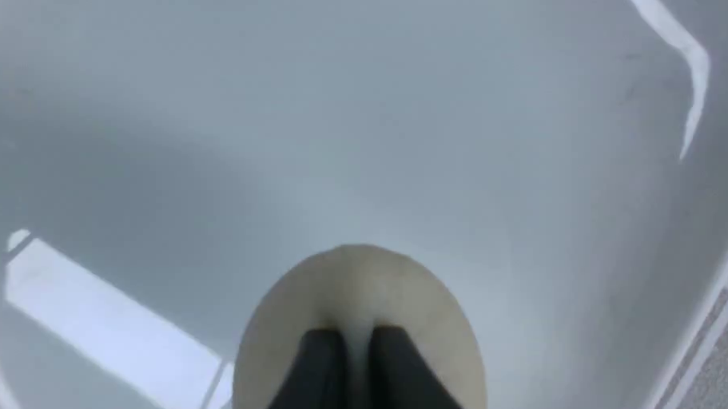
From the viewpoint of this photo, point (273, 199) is 21.0 centimeters away.
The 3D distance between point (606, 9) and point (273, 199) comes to 10.2 centimeters.
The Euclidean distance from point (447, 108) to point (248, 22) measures 6.3 centimeters.
